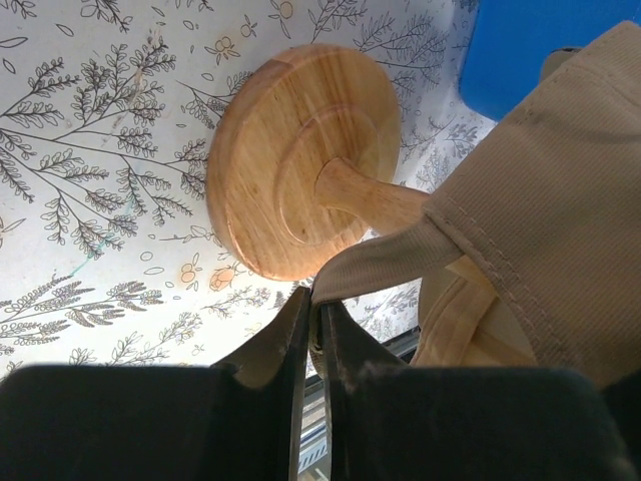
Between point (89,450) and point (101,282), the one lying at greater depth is point (101,282).
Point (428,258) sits 12.2 cm from the camera.
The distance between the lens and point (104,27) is 15.3 cm.
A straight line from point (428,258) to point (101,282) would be 16.5 cm long.
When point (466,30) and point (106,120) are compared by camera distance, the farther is point (466,30).
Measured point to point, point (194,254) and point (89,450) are 21.0 cm apart.
